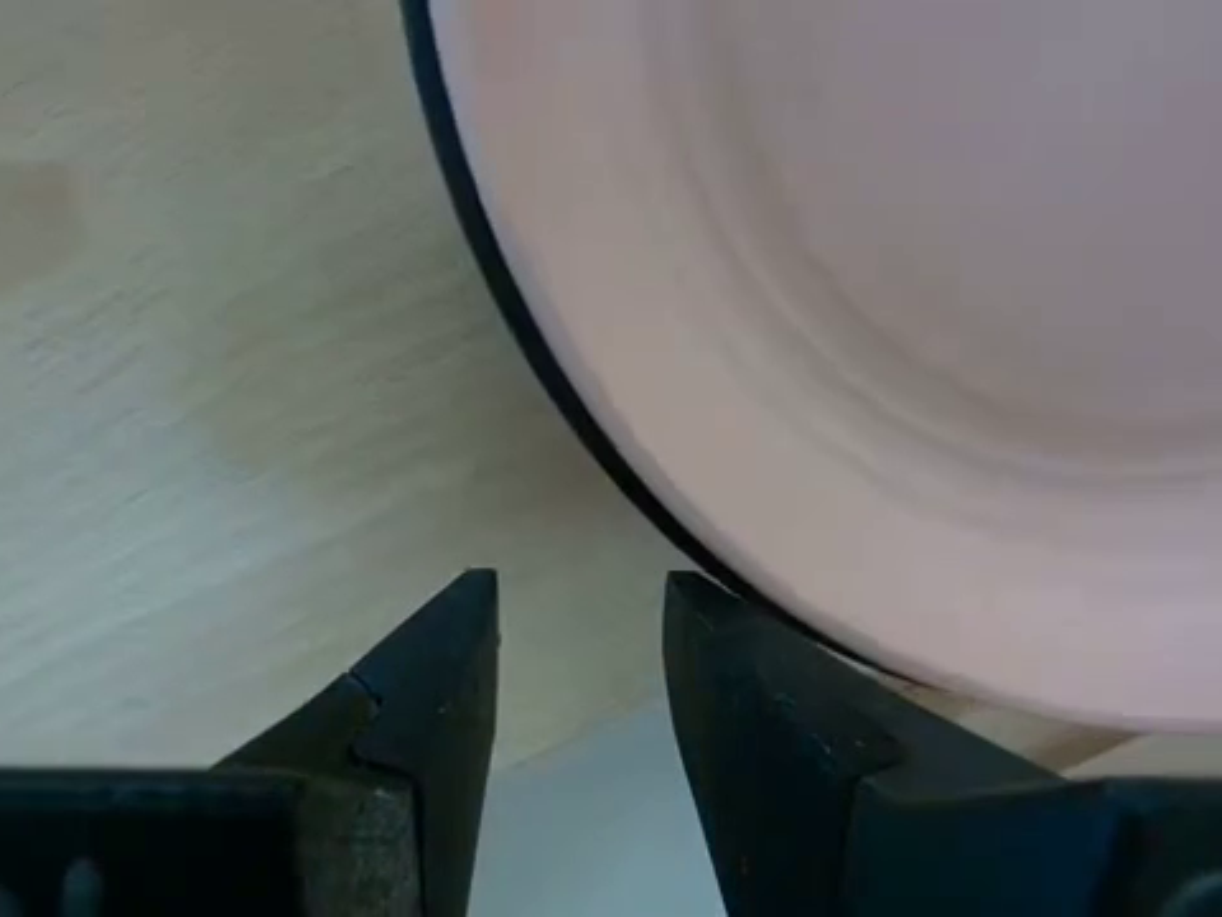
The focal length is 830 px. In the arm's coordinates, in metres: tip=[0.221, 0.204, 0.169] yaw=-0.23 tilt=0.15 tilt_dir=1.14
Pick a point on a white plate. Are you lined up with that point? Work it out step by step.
White plate: at (1039, 291)
Where the gripper would land: (571, 540)
Error right in the picture: about 0.070 m
Error up in the picture: about 0.041 m
Picture right, in the arm's axes = (cos(yaw), sin(yaw)) = (cos(-0.23), sin(-0.23)) = (0.974, -0.228)
Picture up, in the arm's axes = (-sin(yaw), cos(yaw)) = (0.228, 0.974)
Move = error right * picture right + error up * picture up = 0.070 * (0.974, -0.228) + 0.041 * (0.228, 0.974) = (0.078, 0.024) m
Target = tip + move = (0.221, 0.204) + (0.078, 0.024) = (0.299, 0.228) m
Length of the move = sqrt(0.078^2 + 0.024^2) = 0.082 m
Lined up (within 0.02 m)? 0.082 >= 0.02, so no
